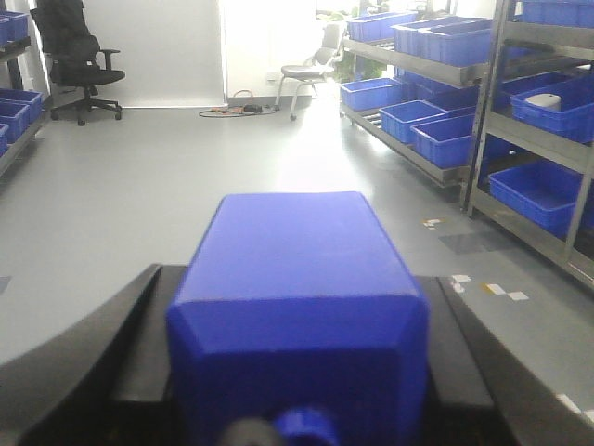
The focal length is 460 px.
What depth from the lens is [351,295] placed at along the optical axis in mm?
75

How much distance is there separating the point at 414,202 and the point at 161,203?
1.422m

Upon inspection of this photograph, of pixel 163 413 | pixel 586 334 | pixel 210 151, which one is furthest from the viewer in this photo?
pixel 210 151

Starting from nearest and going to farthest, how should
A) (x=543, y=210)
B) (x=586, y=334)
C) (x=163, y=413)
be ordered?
(x=163, y=413), (x=586, y=334), (x=543, y=210)

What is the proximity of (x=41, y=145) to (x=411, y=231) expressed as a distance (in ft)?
9.364

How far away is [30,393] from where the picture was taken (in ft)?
0.208

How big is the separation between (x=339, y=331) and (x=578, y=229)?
2036 millimetres

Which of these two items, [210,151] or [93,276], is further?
[210,151]

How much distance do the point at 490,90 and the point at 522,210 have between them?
0.588 m

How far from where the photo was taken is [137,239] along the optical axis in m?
2.170

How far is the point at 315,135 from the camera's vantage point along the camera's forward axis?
387.5cm

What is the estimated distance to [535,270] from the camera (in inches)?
75.81

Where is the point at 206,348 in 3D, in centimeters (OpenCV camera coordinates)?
(-1.1, 2.2, 6.7)

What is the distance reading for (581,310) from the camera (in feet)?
5.494

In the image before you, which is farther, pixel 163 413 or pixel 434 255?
pixel 434 255

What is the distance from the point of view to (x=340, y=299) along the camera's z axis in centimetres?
7.4

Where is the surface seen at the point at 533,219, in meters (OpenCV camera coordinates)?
(1.078, 0.077, 1.988)

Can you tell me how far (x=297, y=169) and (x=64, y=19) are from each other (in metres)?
2.568

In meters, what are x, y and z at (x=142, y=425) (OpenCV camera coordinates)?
(-0.022, 0.035, 0.073)

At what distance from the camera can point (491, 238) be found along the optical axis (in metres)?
2.183

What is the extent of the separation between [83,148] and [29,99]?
501 mm

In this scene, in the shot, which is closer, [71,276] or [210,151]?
[71,276]

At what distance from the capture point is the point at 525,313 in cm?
166.5
